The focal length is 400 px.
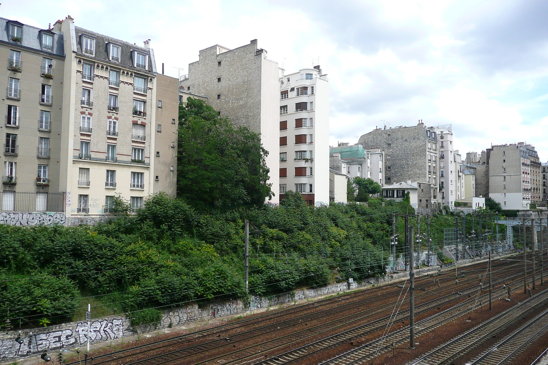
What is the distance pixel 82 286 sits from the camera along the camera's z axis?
2562 cm

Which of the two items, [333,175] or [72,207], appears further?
[333,175]

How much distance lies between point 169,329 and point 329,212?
30363 millimetres

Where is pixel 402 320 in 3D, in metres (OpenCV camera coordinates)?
(9.02, 9.76, 27.84)

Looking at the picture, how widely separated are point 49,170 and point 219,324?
70.9 feet

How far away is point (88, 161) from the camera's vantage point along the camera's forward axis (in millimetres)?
35500

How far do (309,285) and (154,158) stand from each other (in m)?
19.8

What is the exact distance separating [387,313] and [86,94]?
31987mm

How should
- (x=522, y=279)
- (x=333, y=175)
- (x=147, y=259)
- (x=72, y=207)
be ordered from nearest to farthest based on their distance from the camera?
(x=147, y=259) → (x=72, y=207) → (x=522, y=279) → (x=333, y=175)

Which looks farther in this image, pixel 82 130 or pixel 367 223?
pixel 367 223

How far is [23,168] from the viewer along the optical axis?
34156 millimetres

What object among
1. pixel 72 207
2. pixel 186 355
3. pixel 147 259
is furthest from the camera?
pixel 72 207

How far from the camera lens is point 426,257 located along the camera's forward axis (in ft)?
181

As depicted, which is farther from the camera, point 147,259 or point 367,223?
point 367,223

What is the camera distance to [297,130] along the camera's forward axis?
2386 inches

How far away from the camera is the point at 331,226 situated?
4925 cm

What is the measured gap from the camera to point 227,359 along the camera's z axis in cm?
1978

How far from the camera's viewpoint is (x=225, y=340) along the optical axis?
75.0 ft

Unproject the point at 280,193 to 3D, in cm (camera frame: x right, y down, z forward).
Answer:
(102, 165, 6091)

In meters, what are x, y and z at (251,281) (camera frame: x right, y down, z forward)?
(-1.76, 7.88, 31.38)

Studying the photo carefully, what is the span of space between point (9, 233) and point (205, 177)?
58.2 feet

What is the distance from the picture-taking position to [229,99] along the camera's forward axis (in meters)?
55.4

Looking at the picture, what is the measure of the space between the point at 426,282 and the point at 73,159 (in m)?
37.9
